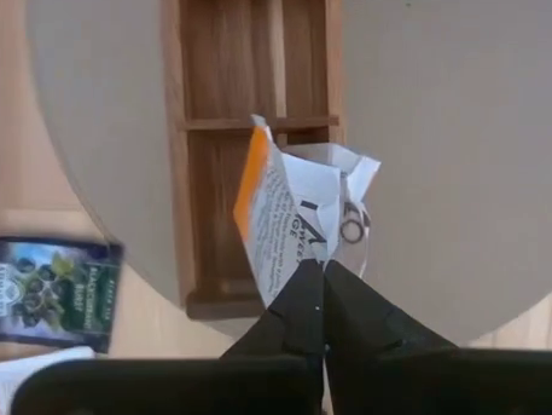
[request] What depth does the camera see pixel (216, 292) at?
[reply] roughly 17.5cm
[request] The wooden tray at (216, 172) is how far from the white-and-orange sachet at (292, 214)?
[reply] roughly 10.3cm
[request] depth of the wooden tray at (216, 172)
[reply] roughly 21.4cm
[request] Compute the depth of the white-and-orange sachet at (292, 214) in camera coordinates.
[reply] roughly 12.0cm
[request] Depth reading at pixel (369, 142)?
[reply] roughly 22.9cm
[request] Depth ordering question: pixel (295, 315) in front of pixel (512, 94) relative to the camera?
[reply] yes
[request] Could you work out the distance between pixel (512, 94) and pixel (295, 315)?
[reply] roughly 23.0cm
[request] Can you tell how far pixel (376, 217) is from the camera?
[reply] roughly 23.4cm
